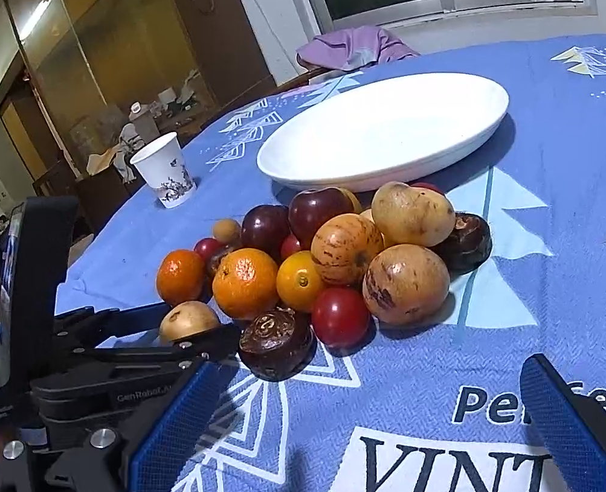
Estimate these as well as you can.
> What is the direct line distance between the surface at (406, 32) and the surface at (266, 305) in m?
Measured in 3D, the distance from the surface at (406, 32) to the surface at (266, 305) is 1.419m.
> What is the distance between the camera and the surface at (417, 94) in m?
The surface at (417, 94) is at a depth of 0.409m.
> So how far is the surface at (151, 115) from the surface at (57, 201) in m?
The actual distance between the surface at (151, 115) and the surface at (57, 201) is close to 1.426m.
> Determine whether the surface at (57, 201) is positioned at a distance of less than 0.1m from the camera.
No
> What depth would a depth sensor at the camera report for the surface at (406, 32) in m?
The surface at (406, 32) lies at roughly 1.261m from the camera.
> By how much does the camera's distance to the surface at (151, 115) exceed its distance to the surface at (266, 305) in m?
The front-to-back separation from the surface at (266, 305) back to the surface at (151, 115) is 1.146m.
